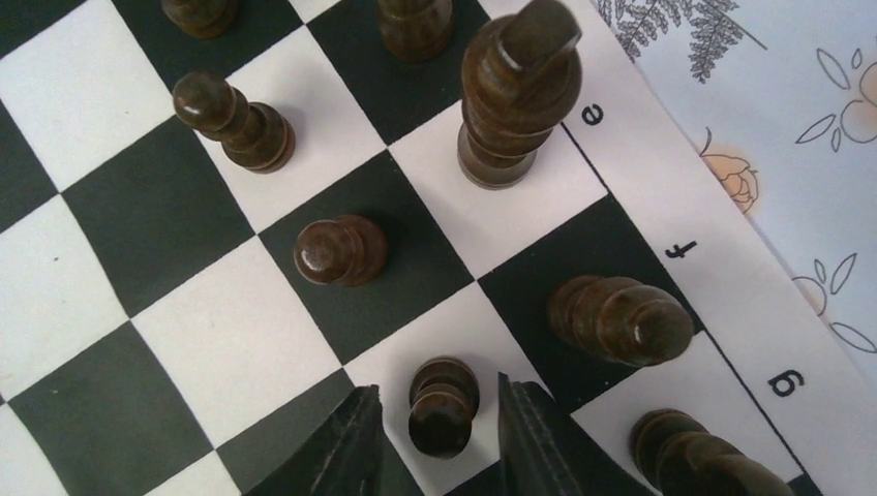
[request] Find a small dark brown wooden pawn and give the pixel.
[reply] (443, 408)
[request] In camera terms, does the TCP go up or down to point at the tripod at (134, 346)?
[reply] No tripod in view
